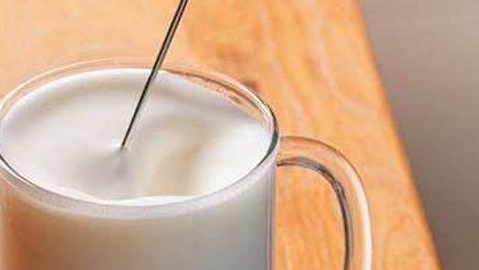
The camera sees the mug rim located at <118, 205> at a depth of 64.3 cm.
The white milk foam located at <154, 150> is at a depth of 66.8 cm.
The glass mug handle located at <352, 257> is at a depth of 72.2 cm.
